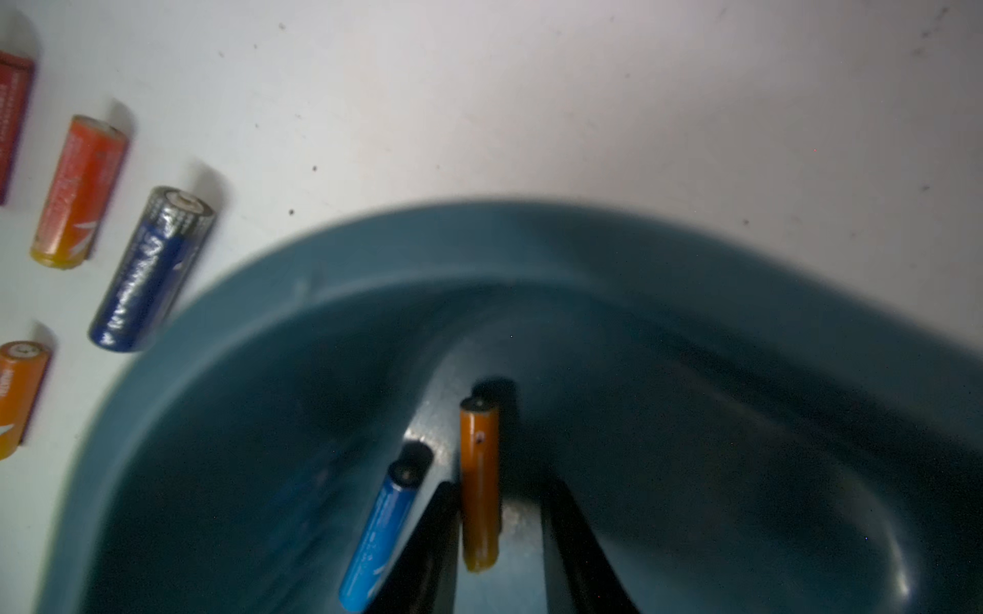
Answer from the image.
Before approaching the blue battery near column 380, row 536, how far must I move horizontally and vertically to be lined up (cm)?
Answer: left: 3.1 cm, down: 0.6 cm
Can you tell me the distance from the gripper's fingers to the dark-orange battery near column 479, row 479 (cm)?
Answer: around 1.5 cm
